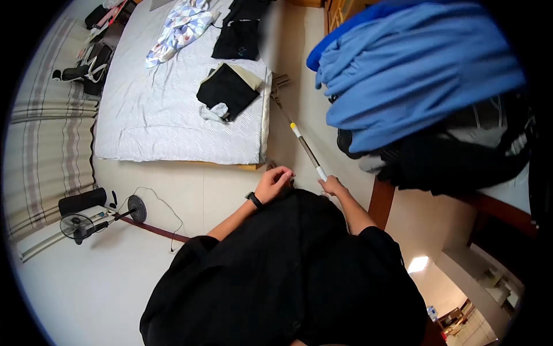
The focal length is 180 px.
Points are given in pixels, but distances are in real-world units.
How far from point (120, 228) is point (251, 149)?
5.712 feet

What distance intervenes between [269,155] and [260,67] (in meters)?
0.954

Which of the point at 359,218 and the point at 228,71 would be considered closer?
the point at 359,218

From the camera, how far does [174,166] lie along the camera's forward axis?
150.2 centimetres

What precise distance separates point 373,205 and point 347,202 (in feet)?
3.625

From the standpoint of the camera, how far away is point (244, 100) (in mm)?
897

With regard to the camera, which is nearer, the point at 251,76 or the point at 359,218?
the point at 359,218

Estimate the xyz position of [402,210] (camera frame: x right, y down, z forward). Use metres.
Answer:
(1.210, 0.258, 1.320)

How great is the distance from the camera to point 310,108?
52.33 inches

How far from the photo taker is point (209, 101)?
2.934ft

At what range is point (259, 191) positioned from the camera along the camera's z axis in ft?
1.631

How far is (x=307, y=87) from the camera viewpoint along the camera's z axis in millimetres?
1256

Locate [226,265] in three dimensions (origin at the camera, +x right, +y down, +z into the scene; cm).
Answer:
(-7.7, 13.5, 26.1)

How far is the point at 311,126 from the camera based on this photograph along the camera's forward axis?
1.414 m

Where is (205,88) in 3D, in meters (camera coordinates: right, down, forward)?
(-0.404, -0.557, 0.880)

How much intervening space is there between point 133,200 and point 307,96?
2.172 meters

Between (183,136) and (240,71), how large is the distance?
53.3cm

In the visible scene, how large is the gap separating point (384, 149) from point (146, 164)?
6.648ft

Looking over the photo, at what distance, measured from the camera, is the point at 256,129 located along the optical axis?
95.3 cm

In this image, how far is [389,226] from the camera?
1512mm
